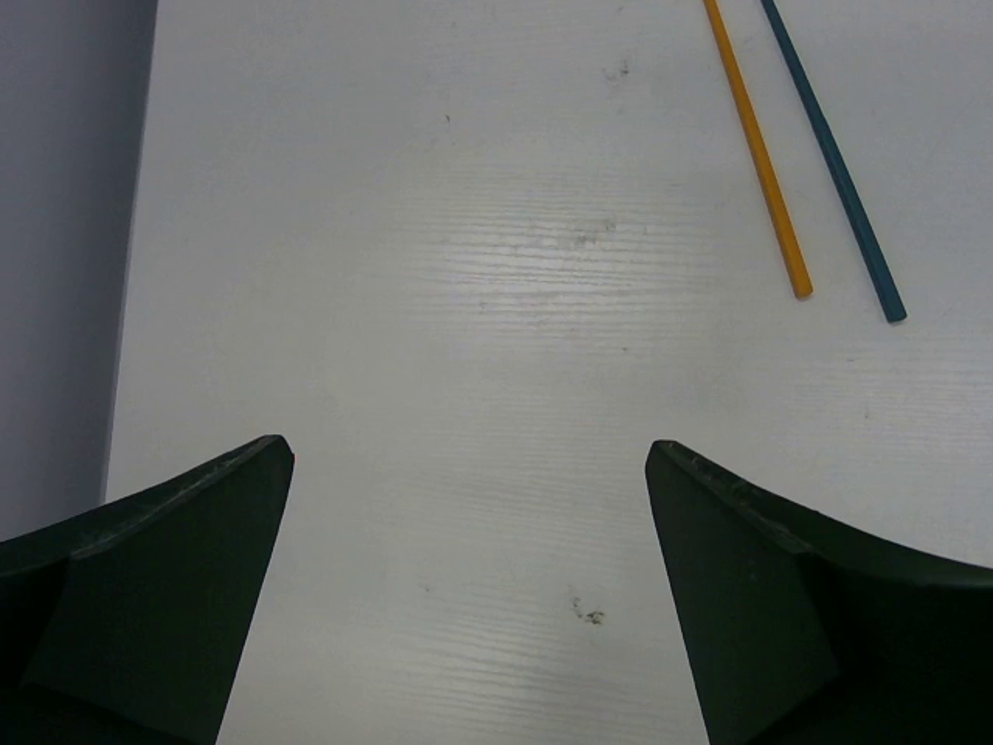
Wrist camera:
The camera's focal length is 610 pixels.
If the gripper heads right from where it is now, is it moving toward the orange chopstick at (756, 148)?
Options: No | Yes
Yes
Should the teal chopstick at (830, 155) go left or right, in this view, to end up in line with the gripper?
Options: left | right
left
